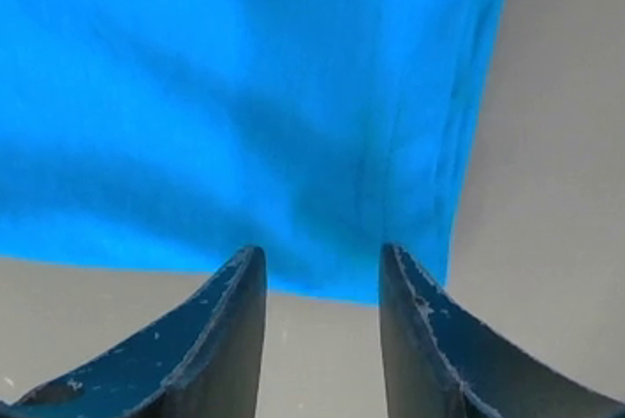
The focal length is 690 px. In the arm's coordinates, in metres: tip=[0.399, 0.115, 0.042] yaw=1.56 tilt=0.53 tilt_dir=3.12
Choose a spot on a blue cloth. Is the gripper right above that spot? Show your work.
Blue cloth: pixel (145, 0)
Spot straight below the gripper: (321, 216)
Error right in the picture ≈ -0.039 m
Error up in the picture ≈ 0.051 m
Picture right, in the arm's axes = (cos(yaw), sin(yaw)) = (cos(1.56), sin(1.56)) = (0.011, 1.000)
Picture up, in the arm's axes = (-sin(yaw), cos(yaw)) = (-1.000, 0.011)
Move = error right * picture right + error up * picture up = -0.039 * (0.011, 1.000) + 0.051 * (-1.000, 0.011) = (-0.051, -0.038) m
Target = tip + move = (0.399, 0.115) + (-0.051, -0.038) = (0.348, 0.077) m
Length of the move = sqrt((-0.051)^2 + (-0.038)^2) = 0.064 m
Lined up (within 0.02 m)? 0.064 >= 0.02, so no
